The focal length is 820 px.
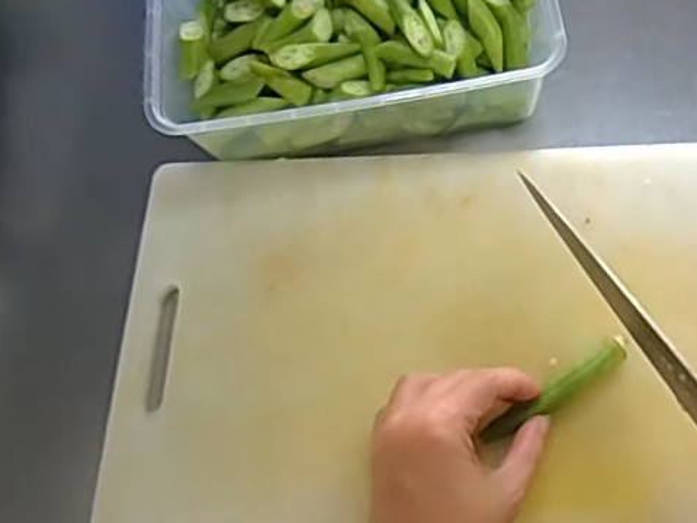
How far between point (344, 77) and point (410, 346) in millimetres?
172

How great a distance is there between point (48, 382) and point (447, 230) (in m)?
0.300

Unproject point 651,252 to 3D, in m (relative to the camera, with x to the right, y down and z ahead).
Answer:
(0.182, -0.005, 0.475)

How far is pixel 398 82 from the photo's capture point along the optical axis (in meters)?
0.516

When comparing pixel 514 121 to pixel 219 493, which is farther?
pixel 514 121

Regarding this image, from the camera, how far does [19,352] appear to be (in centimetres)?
61.0

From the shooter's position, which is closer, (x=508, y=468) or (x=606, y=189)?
(x=508, y=468)

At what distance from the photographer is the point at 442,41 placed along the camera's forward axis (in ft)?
1.707

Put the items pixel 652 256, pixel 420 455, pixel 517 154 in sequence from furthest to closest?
pixel 517 154 > pixel 652 256 > pixel 420 455

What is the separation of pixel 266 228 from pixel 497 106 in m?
0.168

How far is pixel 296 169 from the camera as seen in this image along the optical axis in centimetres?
55.1

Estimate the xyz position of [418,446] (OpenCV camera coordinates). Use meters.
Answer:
(0.035, 0.087, 0.397)

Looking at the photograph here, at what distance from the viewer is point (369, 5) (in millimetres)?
525

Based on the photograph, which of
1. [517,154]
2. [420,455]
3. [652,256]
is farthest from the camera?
[517,154]

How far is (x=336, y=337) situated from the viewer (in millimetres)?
505

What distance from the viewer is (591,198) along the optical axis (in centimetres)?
49.4

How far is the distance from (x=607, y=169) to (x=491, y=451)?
7.27 inches

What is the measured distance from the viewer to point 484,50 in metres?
0.520

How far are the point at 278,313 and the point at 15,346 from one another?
0.204 meters

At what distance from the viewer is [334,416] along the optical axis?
488 mm

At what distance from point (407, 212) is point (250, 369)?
0.438 feet

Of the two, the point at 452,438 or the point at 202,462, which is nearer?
the point at 452,438

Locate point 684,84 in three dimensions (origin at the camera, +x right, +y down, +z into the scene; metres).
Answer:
(0.234, -0.123, 0.540)
